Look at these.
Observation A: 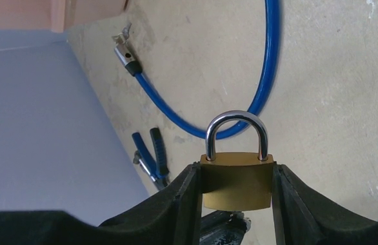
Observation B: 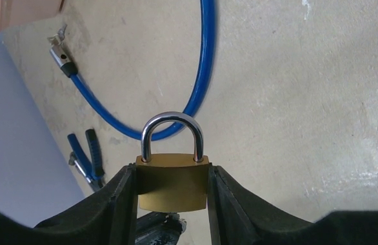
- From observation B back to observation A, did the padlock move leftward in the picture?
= no
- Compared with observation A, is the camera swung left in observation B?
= no
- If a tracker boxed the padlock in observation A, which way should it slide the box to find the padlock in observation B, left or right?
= left
